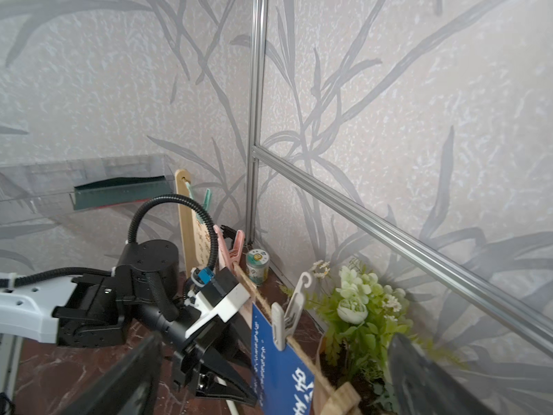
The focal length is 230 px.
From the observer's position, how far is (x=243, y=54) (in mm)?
703

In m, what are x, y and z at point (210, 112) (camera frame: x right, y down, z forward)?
(-0.206, -0.275, 0.721)

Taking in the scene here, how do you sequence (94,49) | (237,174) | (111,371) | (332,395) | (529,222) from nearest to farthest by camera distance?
(111,371)
(332,395)
(529,222)
(94,49)
(237,174)

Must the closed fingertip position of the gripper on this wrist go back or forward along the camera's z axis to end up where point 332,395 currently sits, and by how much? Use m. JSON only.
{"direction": "forward", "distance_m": 0.074}

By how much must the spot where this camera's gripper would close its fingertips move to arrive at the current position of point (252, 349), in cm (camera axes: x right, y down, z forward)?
(-2.8, 10.3, 17.6)

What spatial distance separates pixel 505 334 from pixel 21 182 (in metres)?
1.014

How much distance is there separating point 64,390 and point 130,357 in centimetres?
71.0

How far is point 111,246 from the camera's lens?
72.5 centimetres

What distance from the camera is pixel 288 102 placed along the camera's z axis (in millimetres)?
679

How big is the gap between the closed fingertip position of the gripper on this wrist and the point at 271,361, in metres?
0.182

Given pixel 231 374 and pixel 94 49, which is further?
pixel 94 49

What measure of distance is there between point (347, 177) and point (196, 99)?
0.480m

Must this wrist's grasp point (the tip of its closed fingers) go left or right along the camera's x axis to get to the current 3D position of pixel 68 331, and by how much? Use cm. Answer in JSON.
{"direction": "left", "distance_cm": 24.7}

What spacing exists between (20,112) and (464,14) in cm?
83.3

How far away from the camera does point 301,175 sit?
66.0 cm

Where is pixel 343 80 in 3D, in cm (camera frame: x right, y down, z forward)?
(14.9, -26.5, 52.3)

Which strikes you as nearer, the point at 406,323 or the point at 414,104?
the point at 414,104

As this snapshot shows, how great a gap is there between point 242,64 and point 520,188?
70.5 centimetres

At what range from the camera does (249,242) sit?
1.035m

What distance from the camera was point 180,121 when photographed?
0.682 meters

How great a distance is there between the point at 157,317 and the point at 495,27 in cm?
57.5

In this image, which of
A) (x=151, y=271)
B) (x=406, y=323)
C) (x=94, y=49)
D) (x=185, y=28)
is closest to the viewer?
(x=151, y=271)

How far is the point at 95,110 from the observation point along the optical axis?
1.838ft

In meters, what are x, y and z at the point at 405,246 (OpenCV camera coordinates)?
(0.251, 0.071, 0.456)

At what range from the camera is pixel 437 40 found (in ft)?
1.225

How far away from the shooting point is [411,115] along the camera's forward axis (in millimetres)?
428
